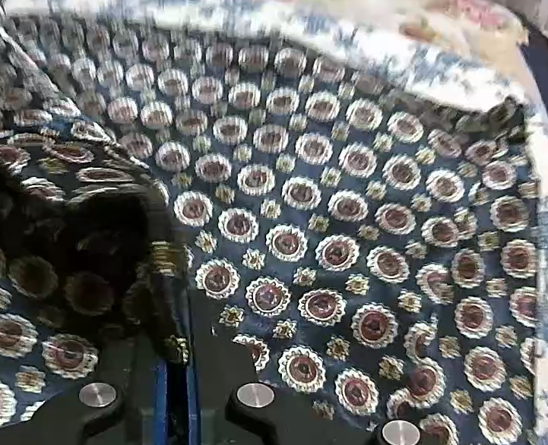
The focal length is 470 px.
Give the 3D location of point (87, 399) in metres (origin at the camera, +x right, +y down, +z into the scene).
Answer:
(-0.031, 0.032, 0.074)

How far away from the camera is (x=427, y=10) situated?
1.12 metres

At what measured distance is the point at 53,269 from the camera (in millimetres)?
137

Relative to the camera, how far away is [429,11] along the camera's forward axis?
44.04 inches

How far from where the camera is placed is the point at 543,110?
91.7 centimetres

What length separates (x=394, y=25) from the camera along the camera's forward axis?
1030mm

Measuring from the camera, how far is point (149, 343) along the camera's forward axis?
9.7cm

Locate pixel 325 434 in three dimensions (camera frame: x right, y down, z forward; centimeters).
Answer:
(1.0, 3.6, 7.4)

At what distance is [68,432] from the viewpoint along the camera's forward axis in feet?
0.22

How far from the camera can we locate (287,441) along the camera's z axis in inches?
2.81

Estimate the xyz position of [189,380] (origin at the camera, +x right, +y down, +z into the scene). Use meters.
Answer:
(-0.015, 0.031, 0.088)

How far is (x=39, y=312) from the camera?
0.431 feet
